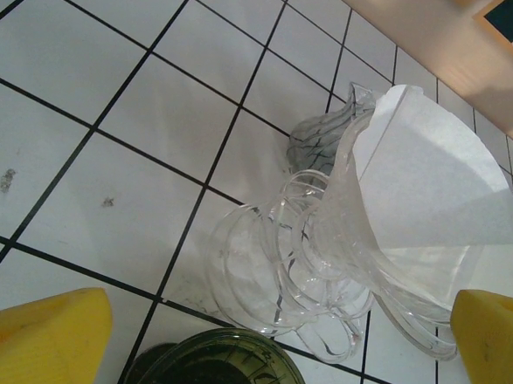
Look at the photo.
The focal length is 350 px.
Question: Using top-left origin pixel coordinates, which of the olive green dripper at 216,360 or the white paper coffee filter at 435,186 has the maximum vertical coordinate?
Answer: The olive green dripper.

Question: If you reflected this image in a mirror held along its side edge, would the reflection show the white paper coffee filter at 435,186 to the right or left of the olive green dripper at 216,360?
Answer: Left.

Question: Sliding the white paper coffee filter at 435,186 away from the olive green dripper at 216,360? Push it right or left, as the camera sees it?
Answer: Right.

